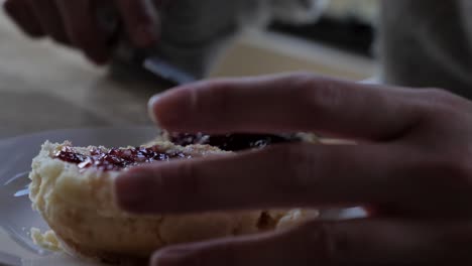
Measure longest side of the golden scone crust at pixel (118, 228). ~7.0 cm
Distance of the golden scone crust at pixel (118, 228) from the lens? ~22.8 cm
